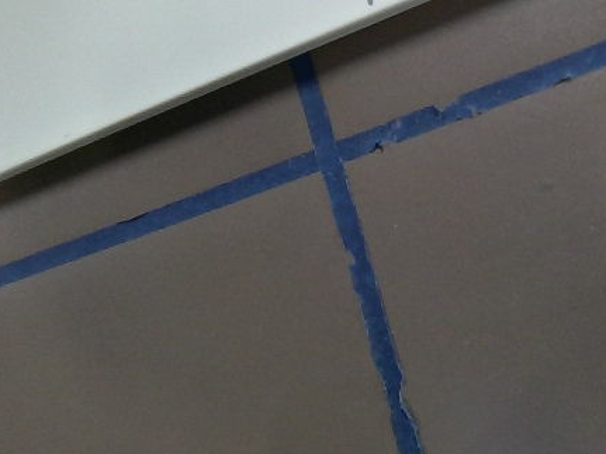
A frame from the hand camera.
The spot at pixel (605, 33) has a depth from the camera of 9.7 inches.
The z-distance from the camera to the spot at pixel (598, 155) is 9.5 inches.
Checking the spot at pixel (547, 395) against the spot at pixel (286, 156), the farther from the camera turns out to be the spot at pixel (286, 156).
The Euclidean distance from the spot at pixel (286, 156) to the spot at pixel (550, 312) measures 4.9 inches.
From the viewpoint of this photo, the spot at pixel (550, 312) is 9.3 inches away.
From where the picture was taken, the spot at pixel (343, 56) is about 11.0 inches away.
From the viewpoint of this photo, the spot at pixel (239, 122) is 11.5 inches away.
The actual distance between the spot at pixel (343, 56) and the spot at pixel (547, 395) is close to 6.3 inches.
